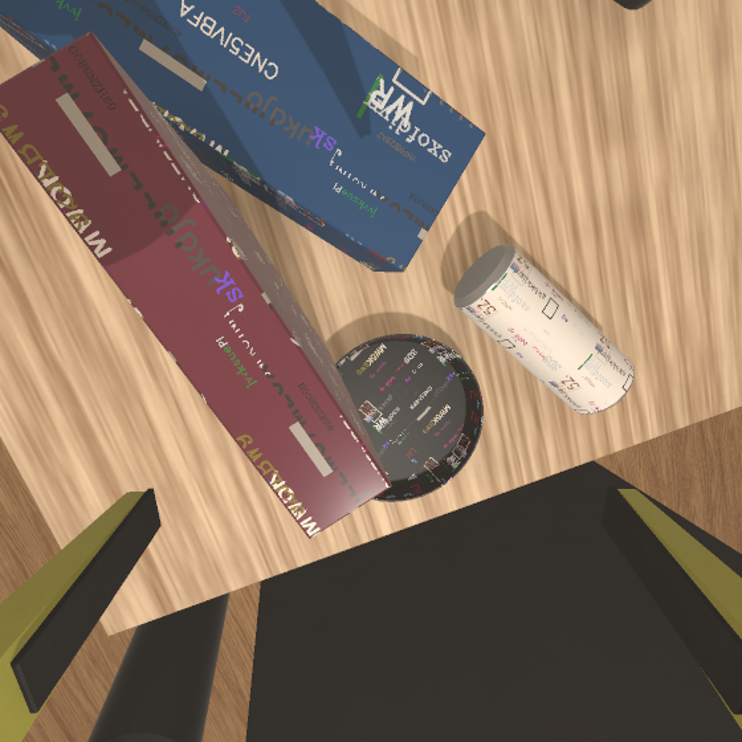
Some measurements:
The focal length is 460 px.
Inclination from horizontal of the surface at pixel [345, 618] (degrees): 90
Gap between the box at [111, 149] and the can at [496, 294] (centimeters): 9.1
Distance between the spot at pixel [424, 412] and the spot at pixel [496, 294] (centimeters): 10.6
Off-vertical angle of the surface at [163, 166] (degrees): 90
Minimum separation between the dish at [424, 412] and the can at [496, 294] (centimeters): 2.4
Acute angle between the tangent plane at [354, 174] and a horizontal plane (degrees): 0
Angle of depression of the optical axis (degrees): 74
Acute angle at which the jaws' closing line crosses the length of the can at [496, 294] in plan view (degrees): 40
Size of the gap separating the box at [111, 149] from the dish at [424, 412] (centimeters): 0.5
